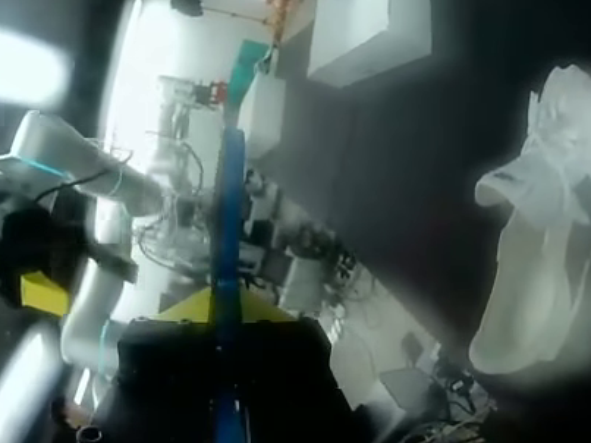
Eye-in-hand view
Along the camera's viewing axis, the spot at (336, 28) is 60 centimeters out.
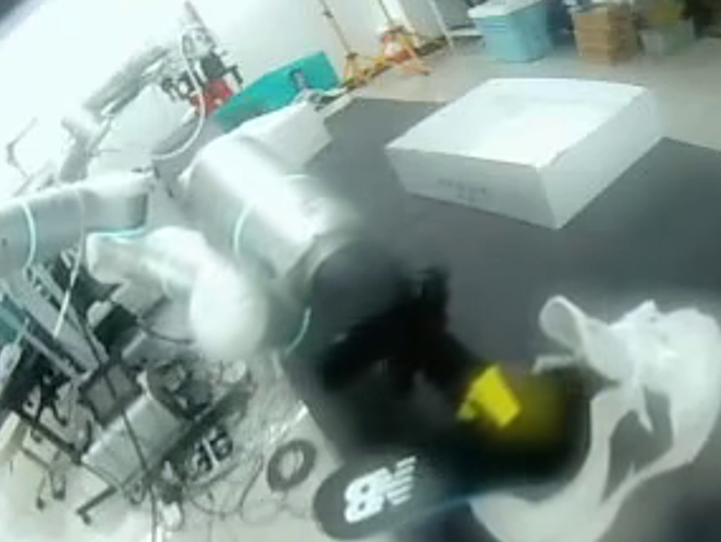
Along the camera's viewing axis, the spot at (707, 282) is 51 centimeters out.
